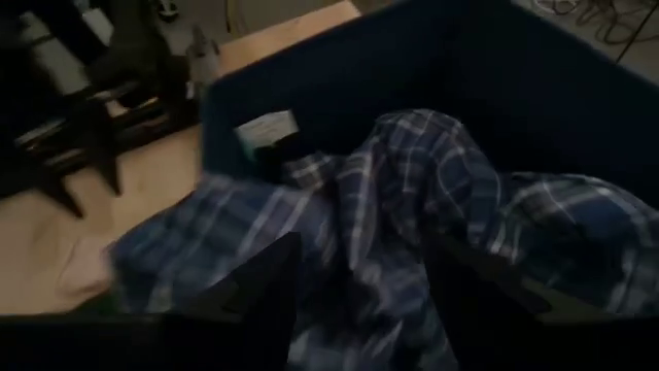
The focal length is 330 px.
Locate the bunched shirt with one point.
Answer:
[359, 278]

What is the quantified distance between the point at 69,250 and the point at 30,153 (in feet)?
0.986

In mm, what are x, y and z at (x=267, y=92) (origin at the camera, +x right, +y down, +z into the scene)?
(-56, -83, 291)

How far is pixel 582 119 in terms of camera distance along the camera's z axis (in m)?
0.263

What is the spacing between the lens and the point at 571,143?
27.2 cm

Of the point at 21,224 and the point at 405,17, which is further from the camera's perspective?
the point at 21,224

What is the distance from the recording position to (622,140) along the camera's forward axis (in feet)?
0.802

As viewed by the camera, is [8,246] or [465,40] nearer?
[465,40]

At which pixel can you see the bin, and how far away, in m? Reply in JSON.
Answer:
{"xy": [383, 88], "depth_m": 0.344}

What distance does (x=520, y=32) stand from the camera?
282 mm

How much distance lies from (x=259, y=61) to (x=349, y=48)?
0.081 metres

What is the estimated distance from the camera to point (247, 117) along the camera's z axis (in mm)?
299

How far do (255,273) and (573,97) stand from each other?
29.6 cm

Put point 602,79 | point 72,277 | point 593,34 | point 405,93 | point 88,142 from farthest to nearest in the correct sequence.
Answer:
point 593,34, point 72,277, point 405,93, point 88,142, point 602,79

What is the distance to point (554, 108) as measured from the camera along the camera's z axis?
277 millimetres

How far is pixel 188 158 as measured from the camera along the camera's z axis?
1.857 ft

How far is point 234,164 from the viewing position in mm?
281

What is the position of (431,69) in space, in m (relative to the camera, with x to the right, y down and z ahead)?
(0.106, -0.124, 0.352)

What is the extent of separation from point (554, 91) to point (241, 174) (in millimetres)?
271
